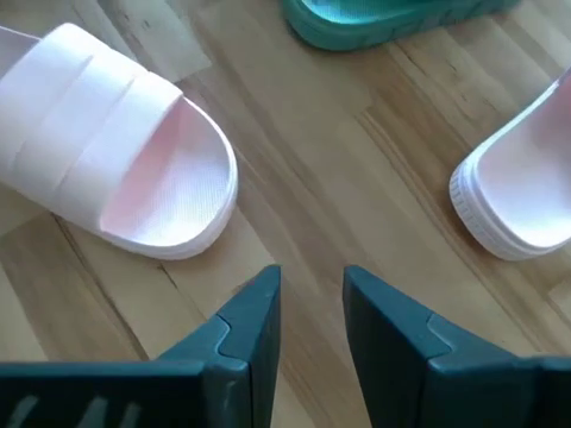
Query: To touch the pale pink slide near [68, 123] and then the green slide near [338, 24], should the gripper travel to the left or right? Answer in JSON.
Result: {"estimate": "right"}
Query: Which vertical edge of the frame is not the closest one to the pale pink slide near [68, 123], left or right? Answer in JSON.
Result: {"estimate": "right"}
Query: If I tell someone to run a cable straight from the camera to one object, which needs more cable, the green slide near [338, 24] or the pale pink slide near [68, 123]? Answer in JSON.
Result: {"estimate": "the green slide"}
